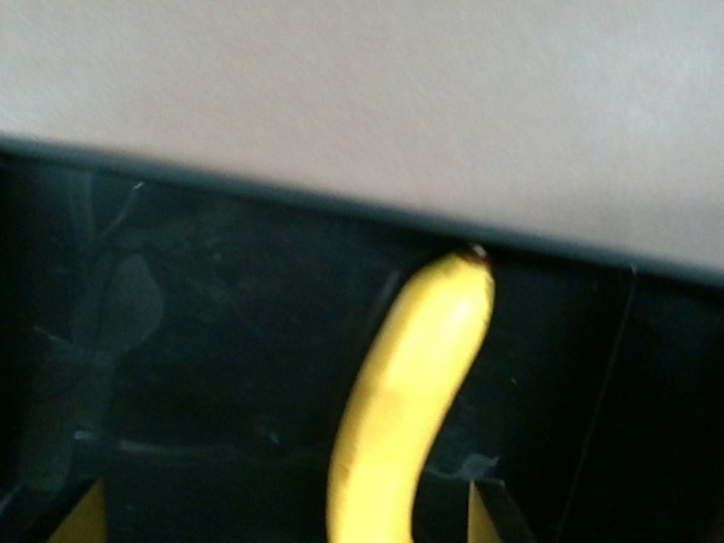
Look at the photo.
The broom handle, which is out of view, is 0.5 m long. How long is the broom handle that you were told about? The broom handle is 0.5 m long.
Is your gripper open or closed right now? Your question is about my gripper, and it is open.
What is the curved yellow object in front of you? A banana
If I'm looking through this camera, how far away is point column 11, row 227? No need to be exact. It's about 26cm away.
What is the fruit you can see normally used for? Eating
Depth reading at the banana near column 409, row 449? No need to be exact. About 25cm from the camera.
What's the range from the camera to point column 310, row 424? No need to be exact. Maybe 29cm.
